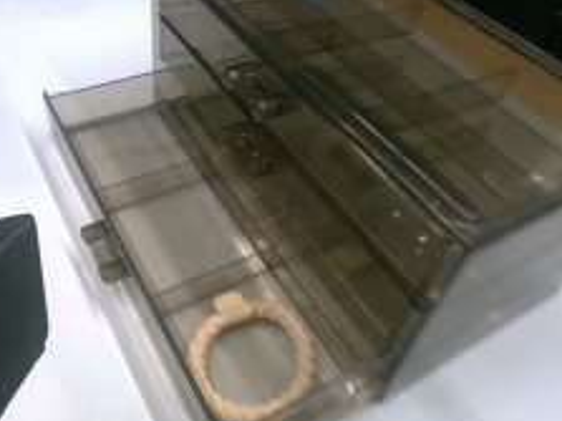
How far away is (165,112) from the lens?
1.137ft

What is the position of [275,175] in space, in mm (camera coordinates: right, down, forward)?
(-3, -16, 251)

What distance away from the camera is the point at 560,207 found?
0.619ft

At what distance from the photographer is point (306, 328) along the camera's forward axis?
9.95 inches

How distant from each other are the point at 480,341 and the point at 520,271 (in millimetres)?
67

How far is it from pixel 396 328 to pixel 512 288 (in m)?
0.058

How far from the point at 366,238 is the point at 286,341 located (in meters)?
0.072

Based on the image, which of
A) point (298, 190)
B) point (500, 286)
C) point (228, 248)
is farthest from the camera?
point (228, 248)

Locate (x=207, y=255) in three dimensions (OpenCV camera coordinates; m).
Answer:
(-0.038, 0.023, 0.279)

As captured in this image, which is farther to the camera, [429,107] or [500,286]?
[429,107]

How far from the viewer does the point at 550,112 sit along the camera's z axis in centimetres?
26.5

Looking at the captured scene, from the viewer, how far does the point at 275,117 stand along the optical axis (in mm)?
238

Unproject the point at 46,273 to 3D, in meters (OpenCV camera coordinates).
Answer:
(-0.113, 0.030, 0.259)

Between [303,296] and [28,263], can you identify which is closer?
[28,263]

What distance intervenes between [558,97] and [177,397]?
0.220m

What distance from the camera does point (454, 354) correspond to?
25.6 centimetres

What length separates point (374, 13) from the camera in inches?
13.02

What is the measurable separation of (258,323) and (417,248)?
0.097m

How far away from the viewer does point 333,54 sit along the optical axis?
0.296 metres

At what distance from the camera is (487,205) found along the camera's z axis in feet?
0.585

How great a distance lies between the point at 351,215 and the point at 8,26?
33.6 centimetres

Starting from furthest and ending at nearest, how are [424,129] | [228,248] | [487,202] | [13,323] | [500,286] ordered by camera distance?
[228,248] > [424,129] > [500,286] > [487,202] > [13,323]

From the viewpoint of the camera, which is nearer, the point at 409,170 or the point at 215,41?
the point at 409,170
